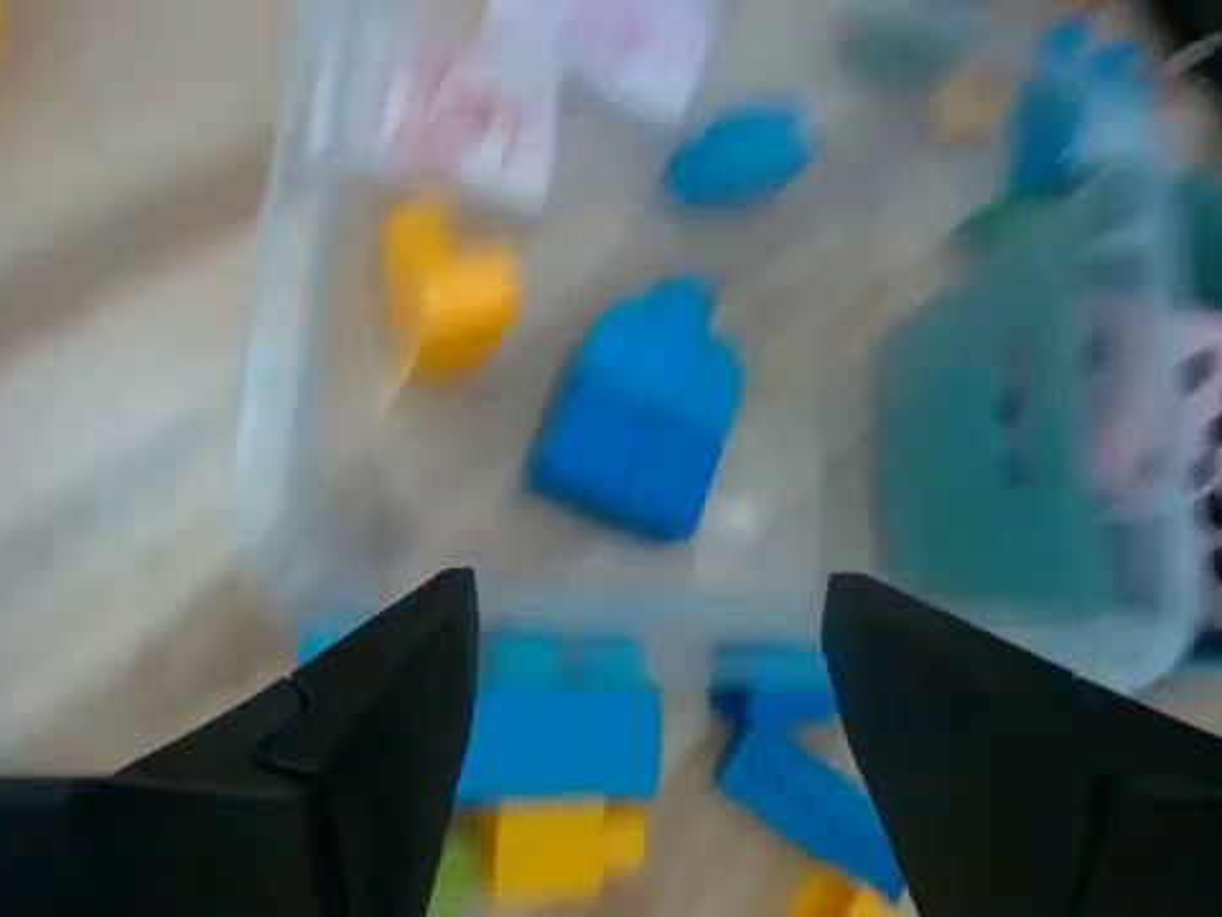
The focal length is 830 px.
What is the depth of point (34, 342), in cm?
27.1
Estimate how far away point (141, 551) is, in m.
0.274
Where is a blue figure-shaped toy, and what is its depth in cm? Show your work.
Pixel: (647, 396)
Endpoints: (602, 521), (693, 277)
Size in the image = √((693 - 602)² + (521 - 277)²) = 260 px
Physical size ≈ 10.3 cm
Distance = focal length × physical size / size in the image = 830 × 10.3 / 260 = 32.9 cm
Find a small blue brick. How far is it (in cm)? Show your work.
Pixel: (731, 166)
Endpoints: (668, 167), (811, 146)
Size in the image = √((811 - 668)² + (167 - 146)²) = 145 px
Physical size ≈ 6.4 cm
Distance = focal length × physical size / size in the image = 830 × 6.4 / 145 = 36.6 cm
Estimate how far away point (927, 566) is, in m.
0.343
